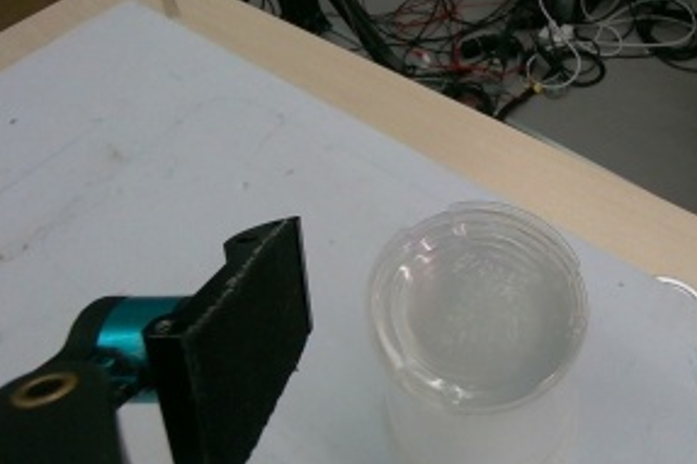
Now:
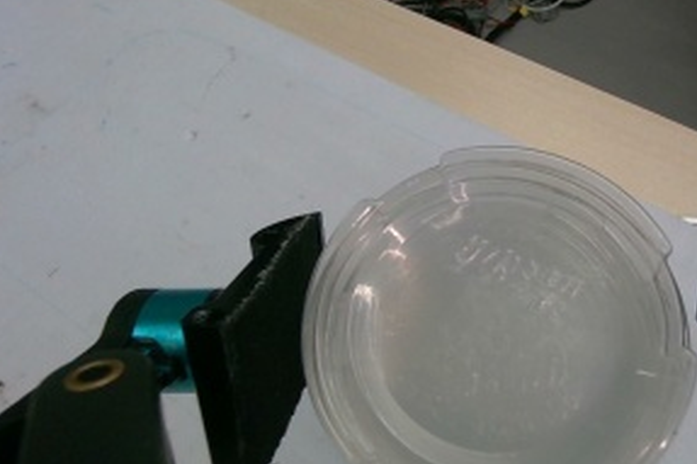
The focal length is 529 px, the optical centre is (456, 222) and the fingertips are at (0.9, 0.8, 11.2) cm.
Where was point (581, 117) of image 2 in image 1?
[573, 189]
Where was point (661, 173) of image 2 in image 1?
[640, 239]
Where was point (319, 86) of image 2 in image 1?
[352, 150]
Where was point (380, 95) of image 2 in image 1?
[402, 161]
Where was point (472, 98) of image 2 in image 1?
[481, 167]
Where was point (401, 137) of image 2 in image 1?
[419, 196]
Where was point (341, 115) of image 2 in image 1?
[369, 175]
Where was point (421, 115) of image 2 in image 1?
[437, 179]
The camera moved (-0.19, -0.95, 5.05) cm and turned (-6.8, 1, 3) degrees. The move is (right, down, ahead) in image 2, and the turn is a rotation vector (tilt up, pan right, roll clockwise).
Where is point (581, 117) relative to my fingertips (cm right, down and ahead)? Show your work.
Same point in image 1: (573, 189)
Lens distortion: small
Without the rotation = (573, 189) rotated by (6.8, -1, -3) degrees = (561, 120)
Disparity in x = 561 − 581 = -20 px
Pixels from centre = 561 − 456 = 105 px
Depth = (focal length × move right − pixels from centre × move ahead) ÷ disparity = (529 × (-0.19) − 105 × 5.05) ÷ (-20) = (-100.51 − 530.25) ÷ (-20) = -630.76 ÷ (-20) = 31.5 cm
Right of the camera = (x − centre x) × depth ÷ focal length = (581 − 456) × 31.5 ÷ 529 = 7.4 cm
Down from the camera = (y − centre y) × depth ÷ focal length = (117 − 222) × 31.5 ÷ 529 = -6.3 cm
From the fingertips = (right, down, depth) − fingertips = (7.4, -6.3, 31.5) − (0.9, 0.8, 11.2) = (6.5, -7.1, 20.3) cm
Between the fingers? no
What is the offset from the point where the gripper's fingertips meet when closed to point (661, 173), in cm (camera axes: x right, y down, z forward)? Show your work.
Same point in image 1: (640, 239)
Lens distortion: small
Without the rotation = (640, 239) rotated by (6.8, -1, -3) degrees = (629, 167)
Disparity in x = 629 − 661 = -32 px
Pixels from centre = 629 − 456 = 173 px
Depth = (focal length × move right − pixels from centre × move ahead) ÷ disparity = (529 × (-0.19) − 173 × 5.05) ÷ (-32) = (-100.51 − 873.65) ÷ (-32) = -974.16 ÷ (-32) = 30.4 cm
Right of the camera = (x − centre x) × depth ÷ focal length = (661 − 456) × 30.4 ÷ 529 = 11.8 cm
Down from the camera = (y − centre y) × depth ÷ focal length = (173 − 222) × 30.4 ÷ 529 = -2.8 cm
From the fingertips = (right, down, depth) − fingertips = (11.8, -2.8, 30.4) − (0.9, 0.8, 11.2) = (10.9, -3.6, 19.2) cm
Between the fingers? no
